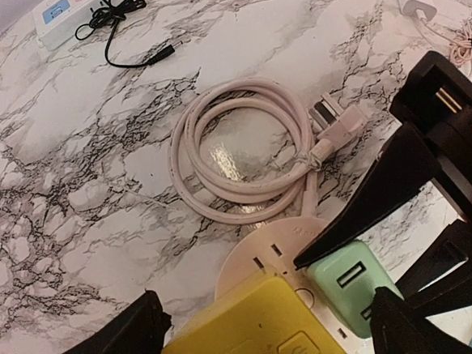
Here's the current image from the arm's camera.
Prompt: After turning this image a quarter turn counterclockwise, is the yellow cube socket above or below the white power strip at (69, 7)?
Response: above

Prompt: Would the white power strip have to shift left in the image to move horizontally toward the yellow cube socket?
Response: no

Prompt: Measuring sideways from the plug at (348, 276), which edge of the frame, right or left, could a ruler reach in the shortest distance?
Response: right

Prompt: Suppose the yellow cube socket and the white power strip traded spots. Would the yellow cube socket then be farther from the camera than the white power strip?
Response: yes

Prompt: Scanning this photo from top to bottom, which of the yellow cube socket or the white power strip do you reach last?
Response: the yellow cube socket

